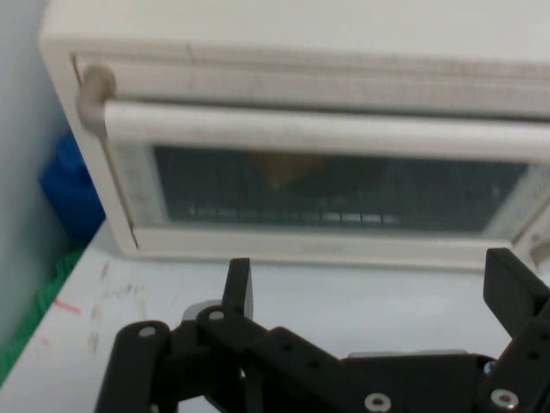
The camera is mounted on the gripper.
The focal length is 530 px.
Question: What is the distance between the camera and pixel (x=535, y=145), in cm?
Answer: Approximately 37.0 centimeters.

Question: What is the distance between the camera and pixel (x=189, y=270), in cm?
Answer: Approximately 61.9 centimeters.

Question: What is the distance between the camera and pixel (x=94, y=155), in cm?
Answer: Approximately 43.9 centimeters.

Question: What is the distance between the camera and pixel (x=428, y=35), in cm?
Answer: Approximately 36.6 centimeters.

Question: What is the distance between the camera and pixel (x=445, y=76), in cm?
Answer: Approximately 36.7 centimeters.

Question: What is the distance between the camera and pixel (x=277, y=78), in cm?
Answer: Approximately 36.9 centimeters.

